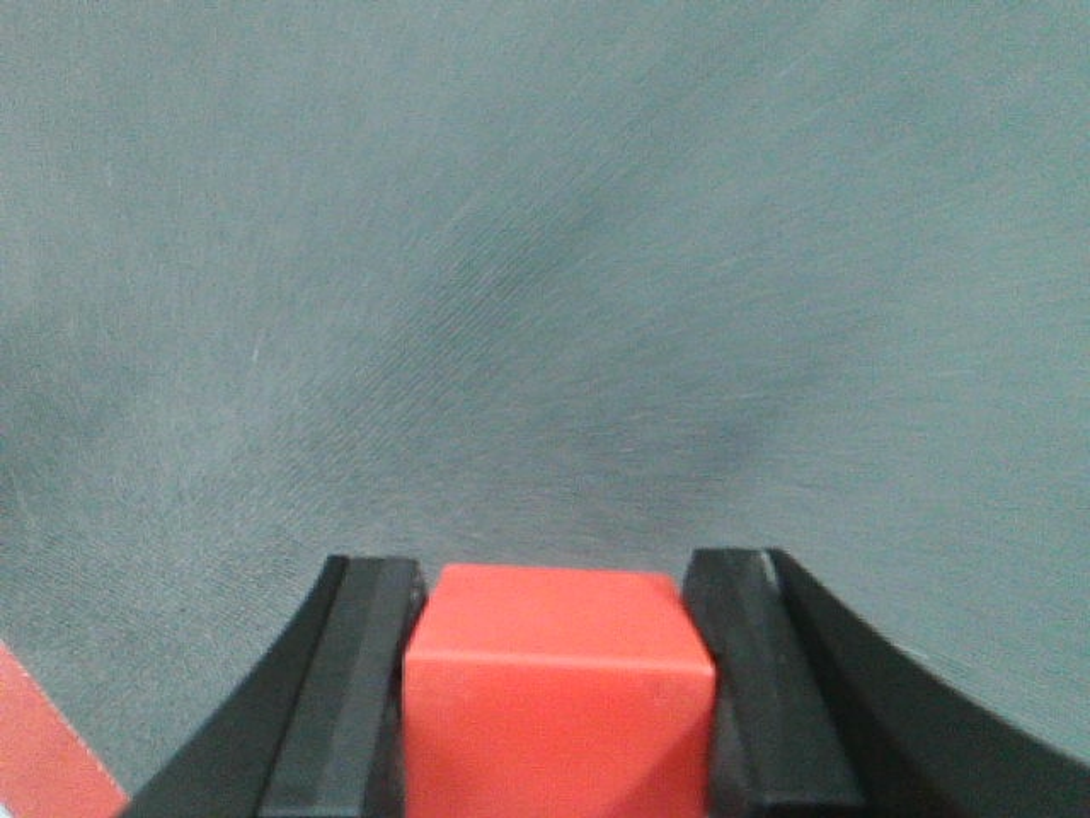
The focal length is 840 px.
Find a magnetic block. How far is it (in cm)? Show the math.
Location: (557, 691)
Edge pixels: (404, 691), (714, 691)
Size in pixels = 714 - 404 = 310 px
True size ≈ 3.4 cm
Depth = focal length · true size / size in pixels = 840 · 3.4 / 310 = 9.2 cm
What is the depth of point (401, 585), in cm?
10.2
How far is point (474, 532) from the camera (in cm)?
25.7
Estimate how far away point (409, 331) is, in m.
0.278
